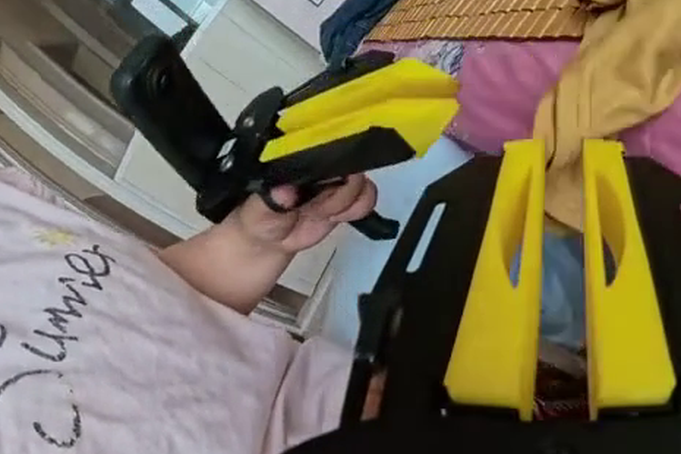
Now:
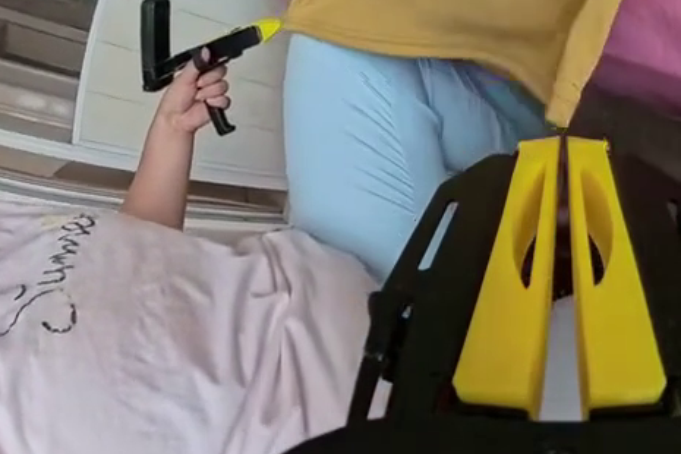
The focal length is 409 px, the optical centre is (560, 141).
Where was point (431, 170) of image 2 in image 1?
hidden
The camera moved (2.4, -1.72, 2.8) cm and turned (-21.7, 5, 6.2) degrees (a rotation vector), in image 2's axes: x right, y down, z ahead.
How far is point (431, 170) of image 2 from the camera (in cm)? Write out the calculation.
In image 1: hidden, so can't triangulate
Depth ≈ 44.6 cm
